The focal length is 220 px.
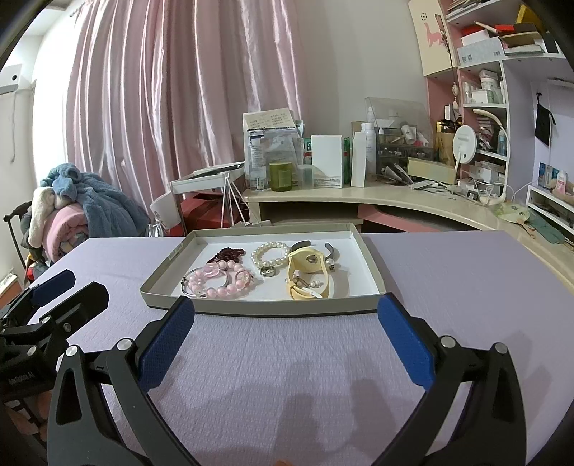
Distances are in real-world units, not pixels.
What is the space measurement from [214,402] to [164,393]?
5.0cm

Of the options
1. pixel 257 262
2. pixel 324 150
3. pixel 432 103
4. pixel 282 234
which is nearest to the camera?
pixel 257 262

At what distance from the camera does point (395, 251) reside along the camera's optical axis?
0.329 meters

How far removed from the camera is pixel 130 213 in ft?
3.278

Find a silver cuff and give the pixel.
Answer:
[331,252]

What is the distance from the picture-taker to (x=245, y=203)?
2.276ft

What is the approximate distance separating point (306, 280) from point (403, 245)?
0.620 ft

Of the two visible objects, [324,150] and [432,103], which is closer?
[324,150]

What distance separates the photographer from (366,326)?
0.669ft

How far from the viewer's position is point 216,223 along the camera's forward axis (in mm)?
710

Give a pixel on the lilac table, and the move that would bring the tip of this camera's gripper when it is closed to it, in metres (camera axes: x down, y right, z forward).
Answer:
(449,280), offset (0.030, 0.227, 0.115)

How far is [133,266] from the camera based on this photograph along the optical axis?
33.7cm

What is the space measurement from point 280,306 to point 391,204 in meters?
0.538

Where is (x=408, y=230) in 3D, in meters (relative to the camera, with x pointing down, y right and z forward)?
(-0.007, 0.373, 0.605)

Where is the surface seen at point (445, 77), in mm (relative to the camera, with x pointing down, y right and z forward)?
(-781, 797, 684)

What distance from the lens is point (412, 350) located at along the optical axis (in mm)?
69

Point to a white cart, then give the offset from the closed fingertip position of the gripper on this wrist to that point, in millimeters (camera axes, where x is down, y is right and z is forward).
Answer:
(208, 183), offset (-191, -244, 523)

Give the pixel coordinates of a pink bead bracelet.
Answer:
(222, 292)

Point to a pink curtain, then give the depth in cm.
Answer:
(161, 107), 80.6 cm

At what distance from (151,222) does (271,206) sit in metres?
0.809

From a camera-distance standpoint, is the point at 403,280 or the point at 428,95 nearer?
the point at 403,280

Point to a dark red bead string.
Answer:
(227, 253)

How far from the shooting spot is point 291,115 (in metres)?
0.799
